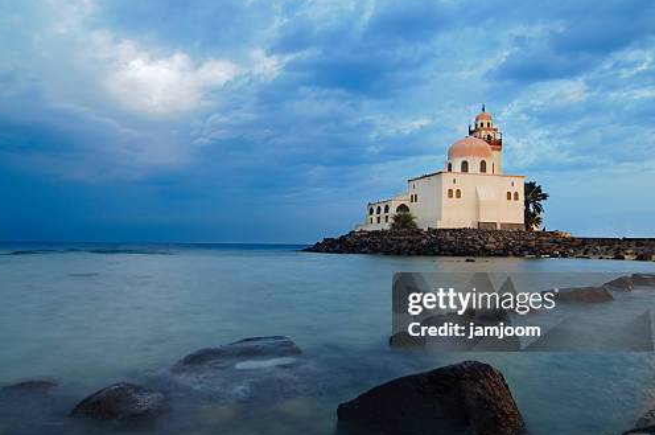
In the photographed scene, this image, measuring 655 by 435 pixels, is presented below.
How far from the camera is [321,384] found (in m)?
6.30

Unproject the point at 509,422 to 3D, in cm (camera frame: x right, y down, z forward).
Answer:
(165, 186, 439)

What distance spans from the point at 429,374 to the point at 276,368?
3.12 m

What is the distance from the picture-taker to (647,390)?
6.07 m

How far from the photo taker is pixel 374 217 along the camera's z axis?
6825 centimetres

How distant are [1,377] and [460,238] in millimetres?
49497

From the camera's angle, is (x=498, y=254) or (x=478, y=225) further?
(x=478, y=225)

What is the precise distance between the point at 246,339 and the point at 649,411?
6021 mm

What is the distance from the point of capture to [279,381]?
20.6ft

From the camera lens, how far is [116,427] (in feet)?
15.4

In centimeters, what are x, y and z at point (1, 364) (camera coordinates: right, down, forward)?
(-497, 224, 725)

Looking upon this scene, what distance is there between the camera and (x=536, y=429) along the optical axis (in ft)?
16.1

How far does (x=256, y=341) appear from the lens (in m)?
8.26

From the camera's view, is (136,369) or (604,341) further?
(604,341)

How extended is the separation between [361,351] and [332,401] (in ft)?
9.10

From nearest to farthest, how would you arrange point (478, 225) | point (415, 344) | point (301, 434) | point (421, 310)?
1. point (301, 434)
2. point (415, 344)
3. point (421, 310)
4. point (478, 225)

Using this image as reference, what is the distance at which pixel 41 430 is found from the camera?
4.66m

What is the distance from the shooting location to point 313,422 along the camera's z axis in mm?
5047

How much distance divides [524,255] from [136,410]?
5048 centimetres

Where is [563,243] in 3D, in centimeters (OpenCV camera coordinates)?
(2601, 294, 5360)

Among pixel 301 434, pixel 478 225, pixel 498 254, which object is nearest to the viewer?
pixel 301 434

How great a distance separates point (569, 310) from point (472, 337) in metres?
5.11

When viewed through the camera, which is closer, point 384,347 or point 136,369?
point 136,369
